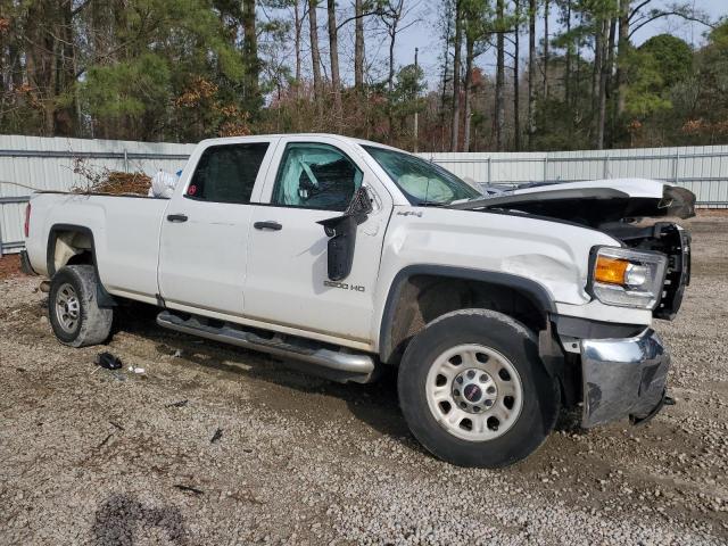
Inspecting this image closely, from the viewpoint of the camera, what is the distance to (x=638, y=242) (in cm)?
379

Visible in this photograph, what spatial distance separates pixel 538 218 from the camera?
338 centimetres

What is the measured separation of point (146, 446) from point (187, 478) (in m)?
0.54

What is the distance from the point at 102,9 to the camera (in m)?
16.3

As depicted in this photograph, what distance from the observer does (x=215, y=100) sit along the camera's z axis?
23188mm

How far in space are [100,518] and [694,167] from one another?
906 inches

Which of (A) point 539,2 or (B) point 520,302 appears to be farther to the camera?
(A) point 539,2

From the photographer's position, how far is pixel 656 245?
376cm

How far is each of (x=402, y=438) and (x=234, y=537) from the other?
1.38 meters

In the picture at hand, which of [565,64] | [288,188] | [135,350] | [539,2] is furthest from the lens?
[565,64]

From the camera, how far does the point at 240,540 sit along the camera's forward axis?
2.91 meters

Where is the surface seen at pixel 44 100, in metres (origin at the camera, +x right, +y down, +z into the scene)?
(-8.57, -4.63, 16.52)

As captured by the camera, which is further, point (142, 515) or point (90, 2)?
point (90, 2)

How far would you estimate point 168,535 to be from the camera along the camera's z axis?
2939 mm

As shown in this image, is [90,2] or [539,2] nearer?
[90,2]

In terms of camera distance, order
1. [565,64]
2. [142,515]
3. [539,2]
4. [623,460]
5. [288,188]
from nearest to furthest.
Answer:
[142,515]
[623,460]
[288,188]
[539,2]
[565,64]

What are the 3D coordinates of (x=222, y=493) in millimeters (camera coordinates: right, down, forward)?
(-766, 1190, 3326)

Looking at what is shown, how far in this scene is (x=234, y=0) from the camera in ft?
77.6

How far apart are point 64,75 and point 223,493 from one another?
1619cm

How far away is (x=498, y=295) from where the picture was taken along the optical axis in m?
3.75

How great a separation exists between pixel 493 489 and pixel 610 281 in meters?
1.28

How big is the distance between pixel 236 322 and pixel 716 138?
109 ft

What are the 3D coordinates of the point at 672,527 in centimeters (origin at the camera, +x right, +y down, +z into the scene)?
(150, 124, 299)
